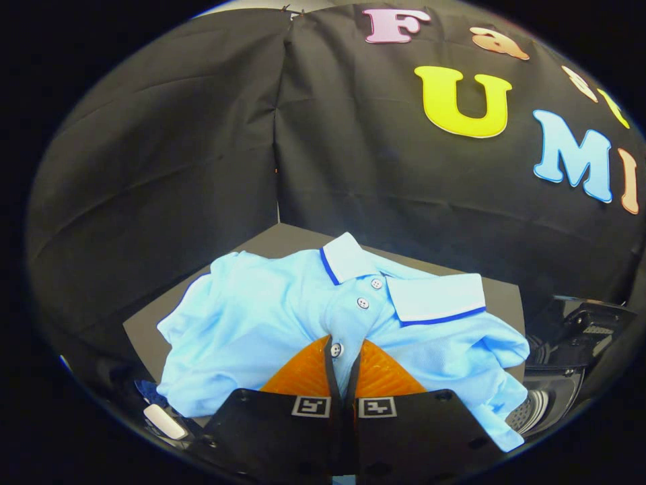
**What distance separates the light blue polo shirt at 262,316 from the camera? Roughly is fine.**
Approximately 17 cm

**What distance separates pixel 235,234 from the camera? Roughly is fine.**
Approximately 71 cm

**What distance separates pixel 444,173 from the camera? Roughly is fine.**
Approximately 59 cm

**What distance separates pixel 347,272 from the camera? Roughly is fine.**
Approximately 20 cm

**What distance separates pixel 240,350 from the camera? Roughly is fine.**
Approximately 13 cm

**What distance separates pixel 310,362 from the camera? Roughly is fine.**
Approximately 10 cm

**Can you tell how far pixel 512,317 is from the camera? Roughly is fine.**
Approximately 16 cm

**Between the light blue polo shirt at 262,316 and pixel 240,350, what's the distance? Roughly is fine.**
Approximately 4 cm

